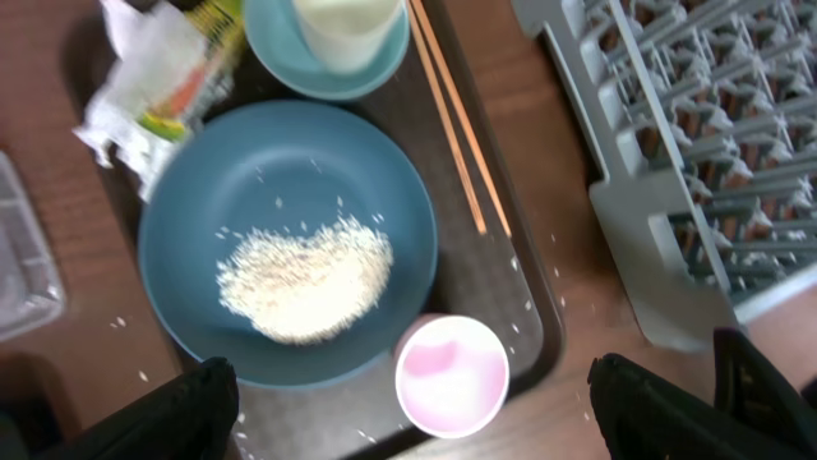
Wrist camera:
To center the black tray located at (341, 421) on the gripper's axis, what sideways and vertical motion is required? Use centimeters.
Shift it 5.7 cm to the left and 21.5 cm down.
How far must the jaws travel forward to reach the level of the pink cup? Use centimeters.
That'd be 15.4 cm.
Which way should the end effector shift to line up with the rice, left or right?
Hmm, left.
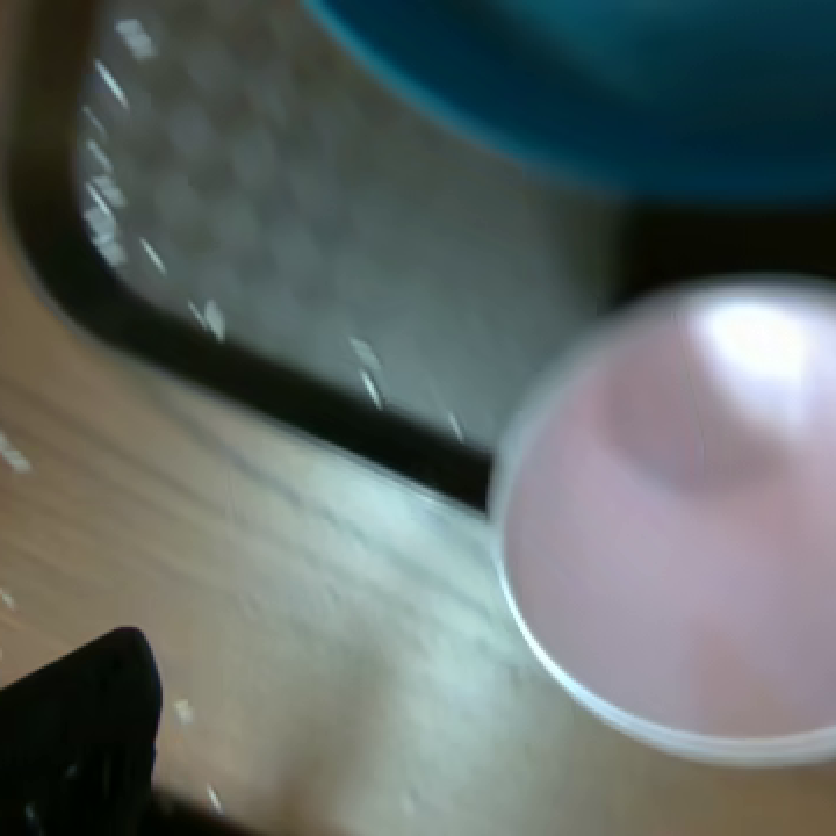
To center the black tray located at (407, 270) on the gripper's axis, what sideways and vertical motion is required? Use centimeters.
Shift it 2.9 cm to the left and 2.4 cm up.
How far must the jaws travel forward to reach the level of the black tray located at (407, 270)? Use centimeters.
That'd be 12.0 cm.
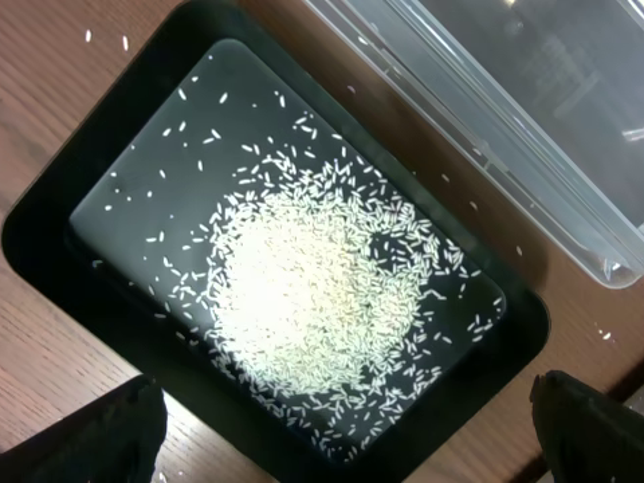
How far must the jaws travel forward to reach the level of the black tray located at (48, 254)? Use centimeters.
That'd be 15.7 cm.
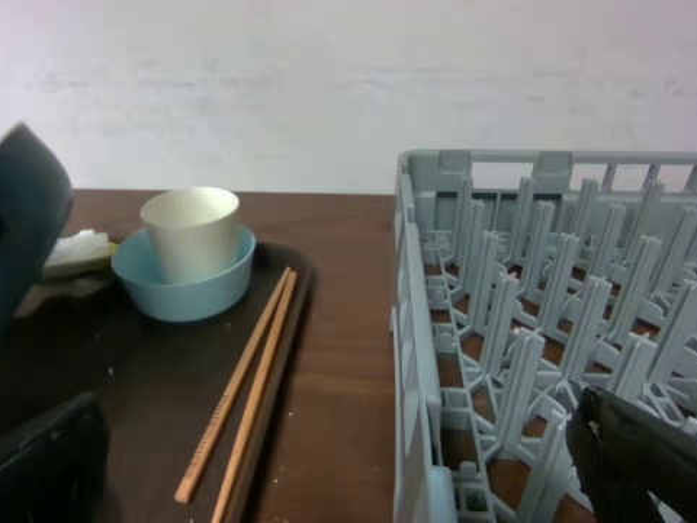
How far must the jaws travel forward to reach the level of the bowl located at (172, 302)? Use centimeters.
That'd be 24.6 cm.
